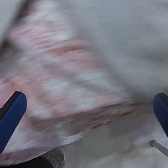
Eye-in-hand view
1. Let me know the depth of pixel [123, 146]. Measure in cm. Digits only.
62.3
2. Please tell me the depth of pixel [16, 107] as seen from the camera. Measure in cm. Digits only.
10.0
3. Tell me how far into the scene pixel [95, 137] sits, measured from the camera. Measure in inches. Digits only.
25.4
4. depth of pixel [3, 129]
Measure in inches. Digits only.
3.2
